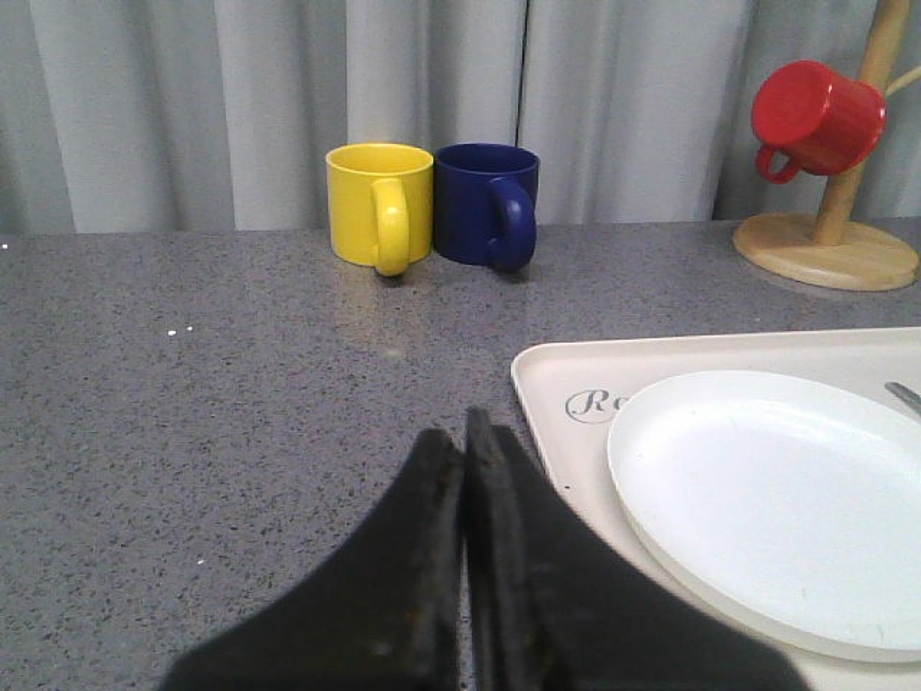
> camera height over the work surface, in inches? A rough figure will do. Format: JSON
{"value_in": 10}
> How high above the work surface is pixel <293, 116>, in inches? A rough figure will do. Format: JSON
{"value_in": 4}
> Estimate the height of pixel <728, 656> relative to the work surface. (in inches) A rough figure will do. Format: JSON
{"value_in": 8}
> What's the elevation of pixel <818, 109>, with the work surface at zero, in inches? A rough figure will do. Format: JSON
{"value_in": 6}
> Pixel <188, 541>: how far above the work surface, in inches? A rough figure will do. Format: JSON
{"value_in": 0}
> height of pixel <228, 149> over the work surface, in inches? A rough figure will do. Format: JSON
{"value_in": 3}
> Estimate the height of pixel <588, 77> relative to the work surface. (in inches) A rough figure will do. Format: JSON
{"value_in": 5}
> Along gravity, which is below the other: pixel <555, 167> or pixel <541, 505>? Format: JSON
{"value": "pixel <555, 167>"}
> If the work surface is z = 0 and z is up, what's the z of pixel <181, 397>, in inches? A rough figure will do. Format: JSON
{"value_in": 0}
